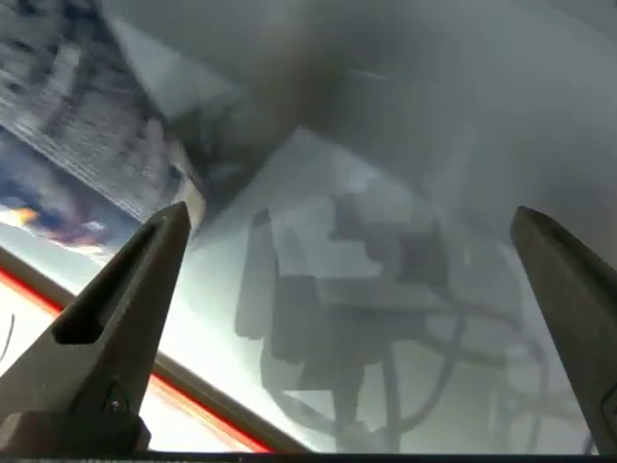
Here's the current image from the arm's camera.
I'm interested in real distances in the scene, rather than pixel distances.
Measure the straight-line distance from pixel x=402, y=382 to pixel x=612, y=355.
The real-world distance between pixel x=402, y=382 and pixel x=612, y=355 is approximately 13.9 centimetres.
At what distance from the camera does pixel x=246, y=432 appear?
Pixel x=246, y=432 has a depth from the camera of 19.6 centimetres.
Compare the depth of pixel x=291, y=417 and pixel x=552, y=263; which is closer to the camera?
In this photo, of pixel x=291, y=417 and pixel x=552, y=263, the one closer to the camera is pixel x=552, y=263.
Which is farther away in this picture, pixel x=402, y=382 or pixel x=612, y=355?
As for pixel x=402, y=382 and pixel x=612, y=355, the farther away is pixel x=402, y=382.
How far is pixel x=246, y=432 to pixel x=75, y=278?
Pixel x=246, y=432 and pixel x=75, y=278 are 11.2 centimetres apart.
